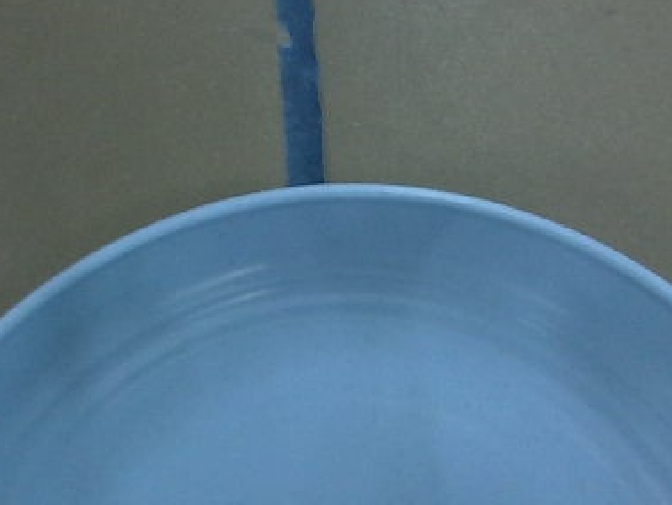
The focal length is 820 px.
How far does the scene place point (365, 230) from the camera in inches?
6.80

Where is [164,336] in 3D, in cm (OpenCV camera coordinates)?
(-3.7, 1.8, 17.5)

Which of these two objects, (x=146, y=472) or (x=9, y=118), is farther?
(x=9, y=118)

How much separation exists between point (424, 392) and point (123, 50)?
11.0cm

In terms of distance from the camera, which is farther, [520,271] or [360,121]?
[360,121]

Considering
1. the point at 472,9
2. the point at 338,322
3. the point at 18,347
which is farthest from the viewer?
the point at 472,9

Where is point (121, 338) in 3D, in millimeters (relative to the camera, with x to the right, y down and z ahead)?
(-45, 18, 172)

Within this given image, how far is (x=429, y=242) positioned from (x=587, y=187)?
49mm

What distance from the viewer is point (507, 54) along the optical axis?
20.7 cm

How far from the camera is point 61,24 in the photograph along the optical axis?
0.664 ft

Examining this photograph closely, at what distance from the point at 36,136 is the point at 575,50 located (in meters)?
0.13

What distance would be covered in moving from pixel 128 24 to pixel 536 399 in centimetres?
13.2

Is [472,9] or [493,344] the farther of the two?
[472,9]

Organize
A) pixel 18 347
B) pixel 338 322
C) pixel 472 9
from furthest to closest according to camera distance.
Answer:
pixel 472 9
pixel 338 322
pixel 18 347

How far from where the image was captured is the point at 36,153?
0.19 metres

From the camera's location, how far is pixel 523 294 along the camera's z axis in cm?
17.8

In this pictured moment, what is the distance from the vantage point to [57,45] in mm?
201

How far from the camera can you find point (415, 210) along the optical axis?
0.17m

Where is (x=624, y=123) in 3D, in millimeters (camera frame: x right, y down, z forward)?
(70, -31, 204)

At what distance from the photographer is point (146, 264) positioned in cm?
16.6

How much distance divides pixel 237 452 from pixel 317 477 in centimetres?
1.8

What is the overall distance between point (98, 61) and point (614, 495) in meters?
0.15

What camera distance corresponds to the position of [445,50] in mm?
207
